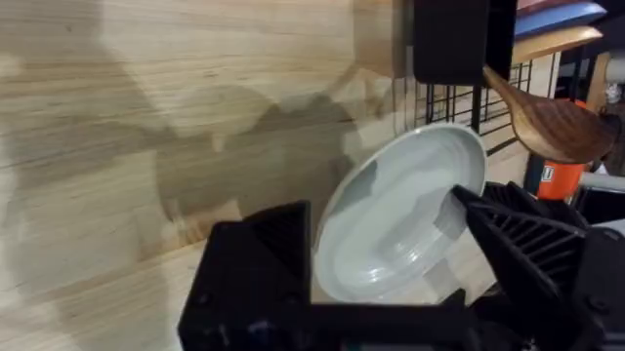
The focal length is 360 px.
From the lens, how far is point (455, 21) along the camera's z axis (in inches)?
14.53

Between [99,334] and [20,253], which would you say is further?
[99,334]

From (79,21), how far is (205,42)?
0.289 feet

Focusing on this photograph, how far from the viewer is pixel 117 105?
10.29 inches

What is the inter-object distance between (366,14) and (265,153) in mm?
198

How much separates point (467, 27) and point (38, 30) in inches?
14.26

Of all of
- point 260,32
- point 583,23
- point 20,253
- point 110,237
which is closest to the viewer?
point 20,253

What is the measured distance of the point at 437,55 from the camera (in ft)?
1.319

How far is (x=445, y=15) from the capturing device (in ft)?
1.233

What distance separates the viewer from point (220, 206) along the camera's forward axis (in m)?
0.336

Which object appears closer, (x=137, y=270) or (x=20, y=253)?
(x=20, y=253)

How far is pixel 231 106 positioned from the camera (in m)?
0.320

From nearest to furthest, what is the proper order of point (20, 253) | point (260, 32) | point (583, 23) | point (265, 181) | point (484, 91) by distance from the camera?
point (20, 253), point (260, 32), point (265, 181), point (583, 23), point (484, 91)

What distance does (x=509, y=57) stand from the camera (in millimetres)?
387

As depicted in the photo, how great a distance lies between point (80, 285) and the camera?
0.894 ft

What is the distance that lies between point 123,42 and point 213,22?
0.072 metres

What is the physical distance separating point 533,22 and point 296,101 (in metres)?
0.294

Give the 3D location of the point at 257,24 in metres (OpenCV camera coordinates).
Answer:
(-0.047, -0.137, 0.316)

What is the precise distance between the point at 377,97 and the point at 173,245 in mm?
290

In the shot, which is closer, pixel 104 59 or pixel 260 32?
pixel 104 59

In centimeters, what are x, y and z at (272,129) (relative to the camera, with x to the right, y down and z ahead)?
(-3.7, -5.0, 35.5)

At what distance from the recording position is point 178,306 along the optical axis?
13.09 inches

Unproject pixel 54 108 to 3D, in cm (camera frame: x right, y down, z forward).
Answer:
(-17.1, -4.7, 23.7)
